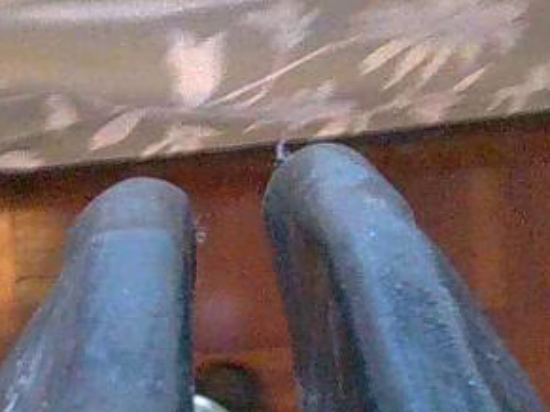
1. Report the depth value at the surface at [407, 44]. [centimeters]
Roughly 36.9 cm.
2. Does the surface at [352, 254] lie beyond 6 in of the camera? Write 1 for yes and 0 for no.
0
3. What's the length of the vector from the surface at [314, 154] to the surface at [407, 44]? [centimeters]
29.2 cm or so.
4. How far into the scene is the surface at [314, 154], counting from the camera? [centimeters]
Estimated at 9.1 cm.
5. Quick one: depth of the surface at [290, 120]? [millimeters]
The surface at [290, 120] sits about 436 mm away.
